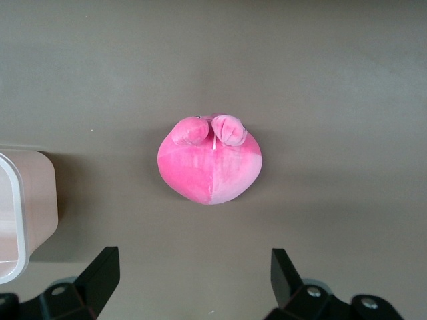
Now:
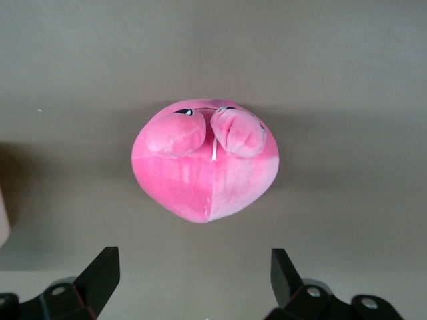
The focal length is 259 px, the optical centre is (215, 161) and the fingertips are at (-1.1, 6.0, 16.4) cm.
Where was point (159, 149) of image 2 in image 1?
[180, 137]
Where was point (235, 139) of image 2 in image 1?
[226, 131]
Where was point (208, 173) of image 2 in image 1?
[210, 158]
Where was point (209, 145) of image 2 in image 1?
[210, 141]
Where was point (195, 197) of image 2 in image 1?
[202, 177]
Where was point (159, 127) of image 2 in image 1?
[180, 124]
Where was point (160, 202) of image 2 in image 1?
[177, 187]
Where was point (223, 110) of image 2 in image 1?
[219, 116]
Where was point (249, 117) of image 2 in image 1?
[235, 119]
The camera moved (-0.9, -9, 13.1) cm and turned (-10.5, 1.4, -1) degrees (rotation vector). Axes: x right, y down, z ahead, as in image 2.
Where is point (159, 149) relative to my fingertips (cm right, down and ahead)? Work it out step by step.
In image 1: (180, 137)
Lens distortion: small
Corrected for the turn = (180, 137) rotated by (10.5, -1.4, 1) degrees = (173, 87)
Disparity in y = 87 − 149 = -62 px
Pixels from centre = 87 − 161 = -74 px
Depth = (focal length × move down − pixels from centre × move ahead) / disparity = (259 × (-9) − (-74) × 13.1) / (-62) = (-2331 − (-969.4)) / (-62) = -1361.6 / (-62) = 22.0 cm
Right of the camera = (x − centre x) × depth / focal length = (159 − 215) × 22.0 / 259 = -4.8 cm
Down from the camera = (y − centre y) × depth / focal length = (149 − 161) × 22.0 / 259 = -1.0 cm
Offset = (right, down, depth) − fingertips = (-4.8, -1.0, 22.0) − (-1.1, 6.0, 16.4) = (-3.7, -7.0, 5.6) cm
Between the fingers? no
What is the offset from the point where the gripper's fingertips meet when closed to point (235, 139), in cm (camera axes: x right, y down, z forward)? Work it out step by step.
In image 1: (226, 131)
Lens distortion: small
Corrected for the turn = (226, 131) rotated by (10.5, -1.4, 1) degrees = (221, 81)
Disparity in y = 81 − 139 = -58 px
Pixels from centre = 81 − 161 = -80 px
Depth = (focal length × move down − pixels from centre × move ahead) / disparity = (259 × (-9) − (-80) × 13.1) / (-58) = (-2331 − (-1048)) / (-58) = -1283 / (-58) = 22.1 cm
Right of the camera = (x − centre x) × depth / focal length = (235 − 215) × 22.1 / 259 = 1.7 cm
Down from the camera = (y − centre y) × depth / focal length = (139 − 161) × 22.1 / 259 = -1.9 cm
Offset = (right, down, depth) − fingertips = (1.7, -1.9, 22.1) − (-1.1, 6.0, 16.4) = (2.8, -7.9, 5.7) cm
Between the fingers? no
